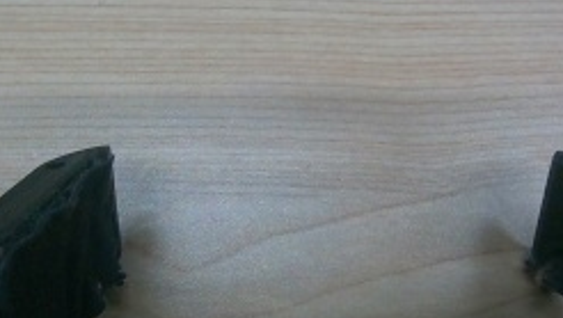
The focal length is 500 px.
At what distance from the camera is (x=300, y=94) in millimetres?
120

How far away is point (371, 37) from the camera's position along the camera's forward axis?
0.420 feet

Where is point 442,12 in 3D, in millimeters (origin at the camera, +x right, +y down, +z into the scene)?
(43, -39, 132)

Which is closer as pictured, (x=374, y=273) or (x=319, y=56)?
(x=374, y=273)

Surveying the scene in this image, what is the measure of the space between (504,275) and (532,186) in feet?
0.074

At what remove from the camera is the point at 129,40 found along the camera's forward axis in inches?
4.98

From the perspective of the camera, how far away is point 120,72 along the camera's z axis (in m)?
0.122

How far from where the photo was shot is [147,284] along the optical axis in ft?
0.336

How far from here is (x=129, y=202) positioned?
0.109m

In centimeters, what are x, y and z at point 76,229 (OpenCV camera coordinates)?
(-3.0, 1.0, 7.2)

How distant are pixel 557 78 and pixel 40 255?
0.121 meters

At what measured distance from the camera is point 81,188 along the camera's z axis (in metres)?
0.074

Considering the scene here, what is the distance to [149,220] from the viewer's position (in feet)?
0.354

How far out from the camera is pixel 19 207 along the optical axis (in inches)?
2.63

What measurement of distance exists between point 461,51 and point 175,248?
0.085 m

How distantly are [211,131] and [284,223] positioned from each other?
0.028 metres

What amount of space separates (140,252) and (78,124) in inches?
1.38

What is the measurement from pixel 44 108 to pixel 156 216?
1.55 inches

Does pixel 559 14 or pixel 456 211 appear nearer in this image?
pixel 456 211

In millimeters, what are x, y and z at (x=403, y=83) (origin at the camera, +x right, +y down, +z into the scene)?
(30, -19, 122)

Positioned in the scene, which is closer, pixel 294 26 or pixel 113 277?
pixel 113 277
